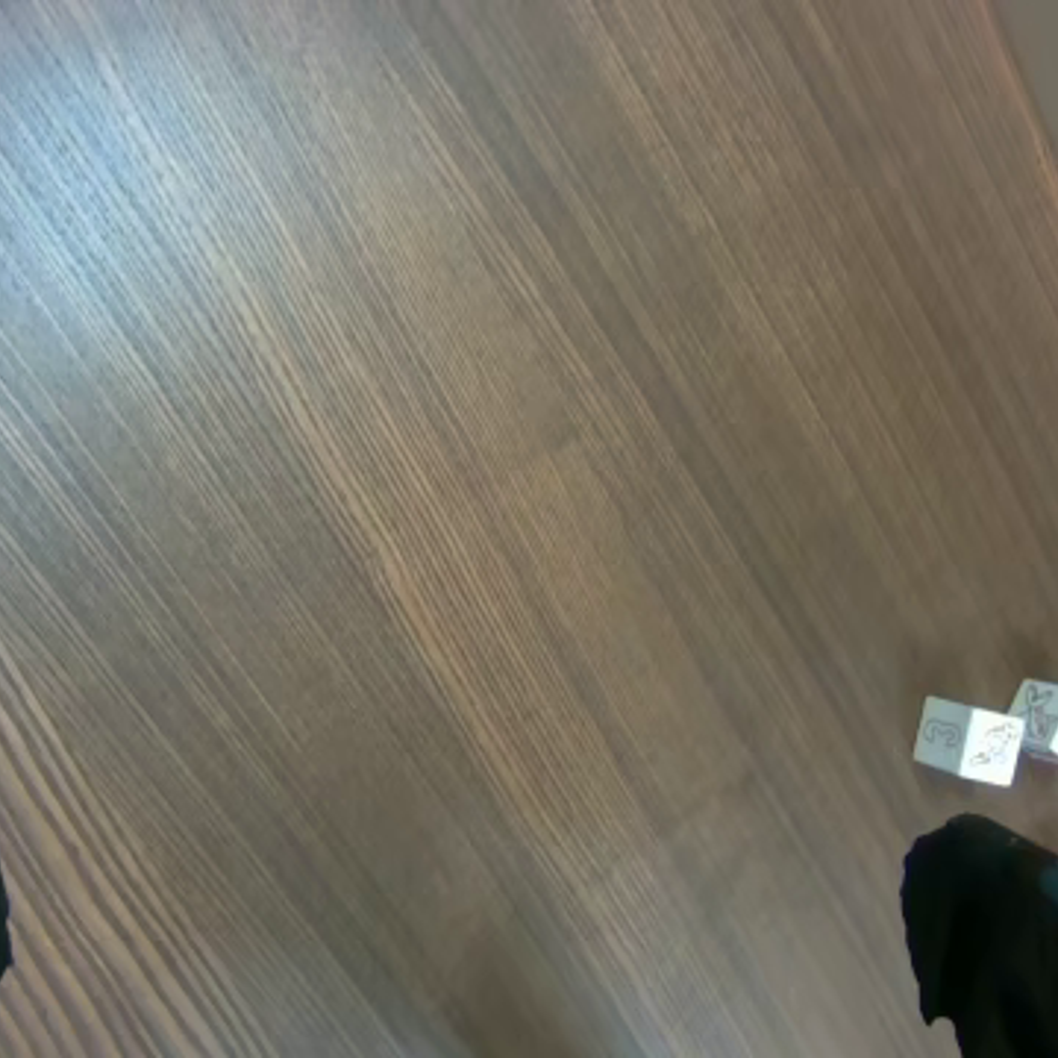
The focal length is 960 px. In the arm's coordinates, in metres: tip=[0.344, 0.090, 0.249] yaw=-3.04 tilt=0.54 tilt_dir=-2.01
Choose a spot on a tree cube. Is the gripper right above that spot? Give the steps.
Tree cube: at (971, 739)
Going straight down, the gripper lands at: (255, 619)
Gap right in the picture: about 0.299 m
Gap up in the picture: about -0.054 m
Picture right, in the arm's axes = (cos(yaw), sin(yaw)) = (cos(-3.04), sin(-3.04)) = (-0.995, -0.101)
Picture up, in the arm's axes = (-sin(yaw), cos(yaw)) = (0.101, -0.995)
Move = gap right * picture right + gap up * picture up = 0.299 * (-0.995, -0.101) + (-0.054) * (0.101, -0.995) = (-0.303, 0.024) m
New position = tip + move = (0.344, 0.090) + (-0.303, 0.024) = (0.041, 0.114) m
Distance to move = sqrt((-0.303)^2 + 0.024^2) = 0.304 m
Lined up (within 0.02 m)? 0.304 >= 0.02, so no
